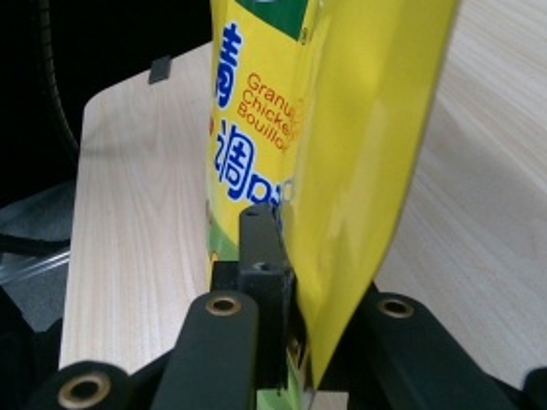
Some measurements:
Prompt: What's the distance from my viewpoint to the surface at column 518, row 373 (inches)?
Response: 6.5 in

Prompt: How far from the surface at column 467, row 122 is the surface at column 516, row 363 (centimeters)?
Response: 14.2 cm

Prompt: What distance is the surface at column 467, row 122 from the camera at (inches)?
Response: 10.1 in

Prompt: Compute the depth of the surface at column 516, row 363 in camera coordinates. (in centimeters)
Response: 16.8 cm

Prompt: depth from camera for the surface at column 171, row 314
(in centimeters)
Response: 22.6 cm

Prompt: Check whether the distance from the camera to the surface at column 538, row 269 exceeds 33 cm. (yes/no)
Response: no

